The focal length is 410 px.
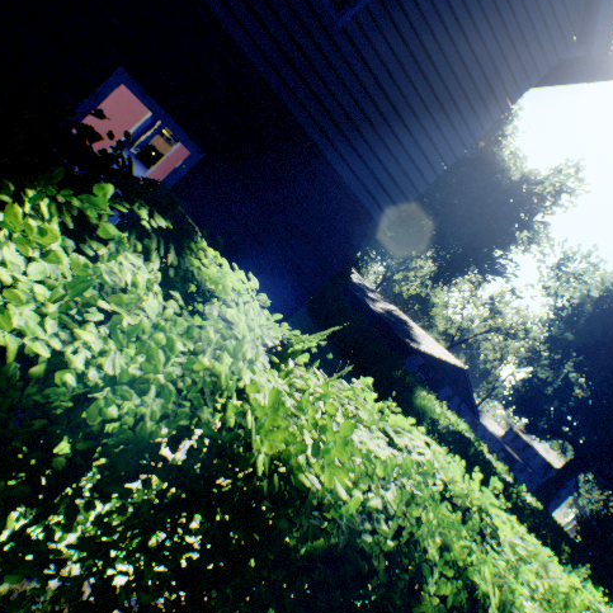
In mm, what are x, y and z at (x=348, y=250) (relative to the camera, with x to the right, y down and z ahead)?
(540, -718, 5087)

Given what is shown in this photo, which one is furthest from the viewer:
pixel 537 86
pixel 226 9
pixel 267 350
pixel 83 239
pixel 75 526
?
pixel 537 86

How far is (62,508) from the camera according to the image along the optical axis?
2.64 meters

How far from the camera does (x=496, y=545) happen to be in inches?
126

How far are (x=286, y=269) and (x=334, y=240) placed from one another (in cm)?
70

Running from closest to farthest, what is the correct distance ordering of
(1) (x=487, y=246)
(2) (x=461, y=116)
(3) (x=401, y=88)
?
1. (3) (x=401, y=88)
2. (2) (x=461, y=116)
3. (1) (x=487, y=246)

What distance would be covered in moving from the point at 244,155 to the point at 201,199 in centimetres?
66

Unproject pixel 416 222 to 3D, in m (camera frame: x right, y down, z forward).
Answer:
(11.11, -8.44, 39.50)

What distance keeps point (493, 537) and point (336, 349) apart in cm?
2145

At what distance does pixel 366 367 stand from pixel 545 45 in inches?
748

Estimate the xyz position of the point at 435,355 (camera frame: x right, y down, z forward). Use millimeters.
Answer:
(10721, 4002, 33221)

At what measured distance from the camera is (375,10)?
4031 millimetres

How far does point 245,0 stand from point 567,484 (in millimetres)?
87517

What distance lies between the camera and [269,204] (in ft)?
15.0

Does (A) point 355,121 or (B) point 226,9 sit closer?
(B) point 226,9

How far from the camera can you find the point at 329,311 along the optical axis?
90.9 feet

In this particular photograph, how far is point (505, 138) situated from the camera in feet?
106

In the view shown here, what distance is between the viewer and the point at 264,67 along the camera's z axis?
3.99 m

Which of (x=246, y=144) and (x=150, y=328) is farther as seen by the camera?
(x=246, y=144)

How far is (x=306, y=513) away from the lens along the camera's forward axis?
1636mm

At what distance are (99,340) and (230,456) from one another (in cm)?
58

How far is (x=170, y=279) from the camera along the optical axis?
2307 millimetres

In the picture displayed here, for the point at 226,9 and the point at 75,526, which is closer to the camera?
the point at 75,526
